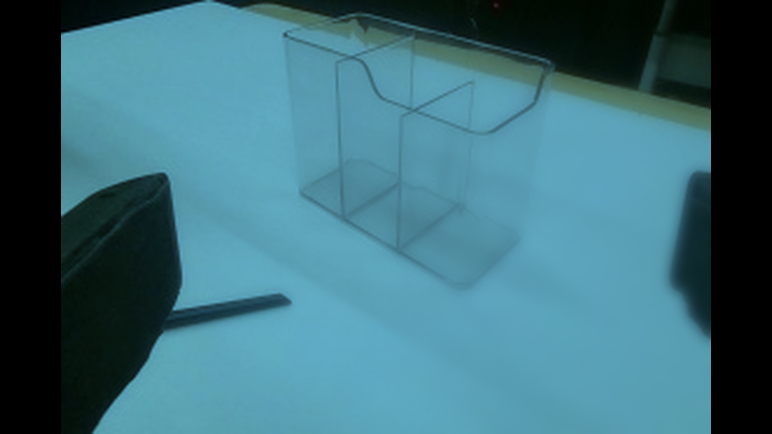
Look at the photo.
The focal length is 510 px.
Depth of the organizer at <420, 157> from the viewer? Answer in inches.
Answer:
9.0 inches
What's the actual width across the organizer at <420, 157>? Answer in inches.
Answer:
5.2 inches
